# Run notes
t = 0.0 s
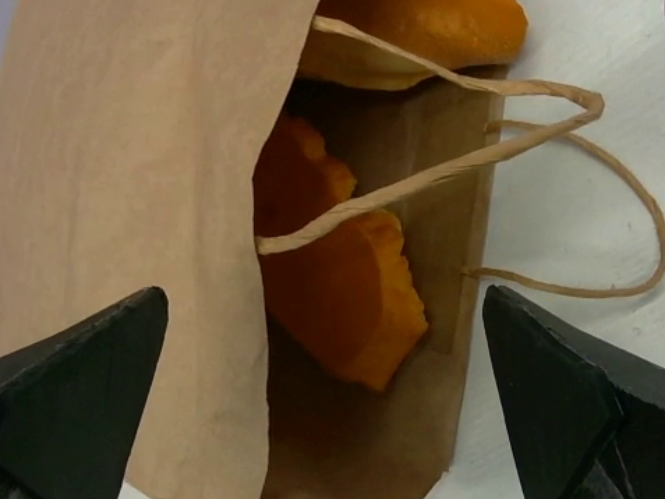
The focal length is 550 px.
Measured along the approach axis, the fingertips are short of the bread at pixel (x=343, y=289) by 0.06m.
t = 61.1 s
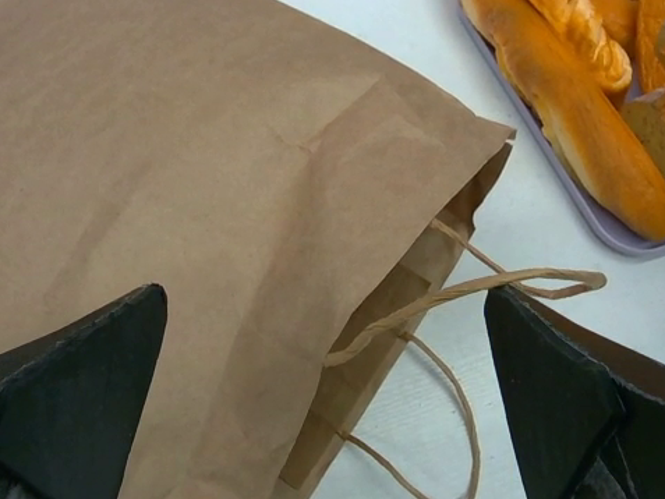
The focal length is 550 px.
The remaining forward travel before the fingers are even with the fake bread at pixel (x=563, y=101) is 0.25m.
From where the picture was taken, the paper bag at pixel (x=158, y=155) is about 0.27m away.
